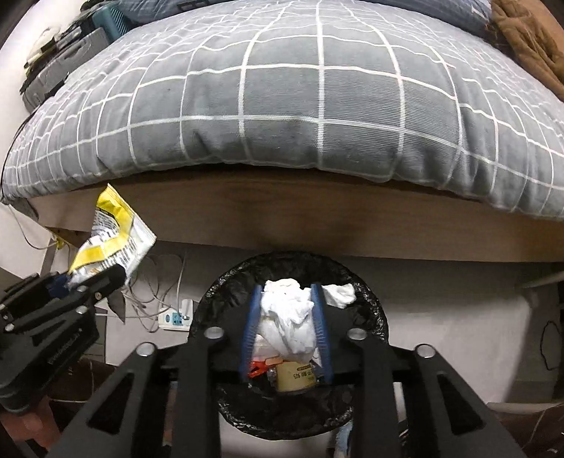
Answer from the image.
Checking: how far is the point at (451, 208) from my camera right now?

18.1 cm

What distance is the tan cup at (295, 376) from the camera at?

35.2 cm

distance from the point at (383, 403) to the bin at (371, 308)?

26.9 cm

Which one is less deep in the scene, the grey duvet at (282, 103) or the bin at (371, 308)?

The grey duvet

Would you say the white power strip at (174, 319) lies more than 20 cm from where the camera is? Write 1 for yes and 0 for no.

1

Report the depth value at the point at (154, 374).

5.6 cm

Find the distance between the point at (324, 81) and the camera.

11.5 cm

